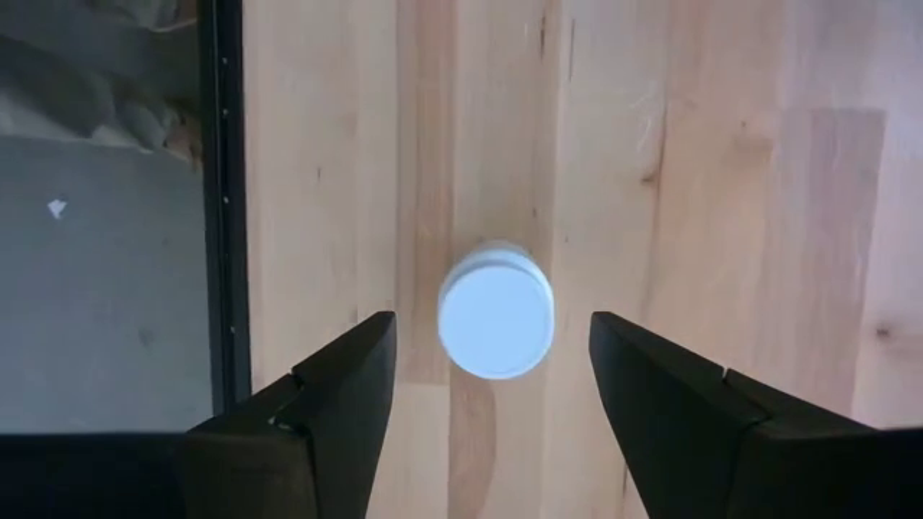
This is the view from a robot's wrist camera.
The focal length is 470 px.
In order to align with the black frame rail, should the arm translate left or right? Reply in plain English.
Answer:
To grasp the black frame rail, the jaws have to slide left.
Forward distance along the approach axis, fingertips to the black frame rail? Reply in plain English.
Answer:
Counting only the direction the gripper points, the black frame rail is ahead of the jaw tips by 11.9 cm.
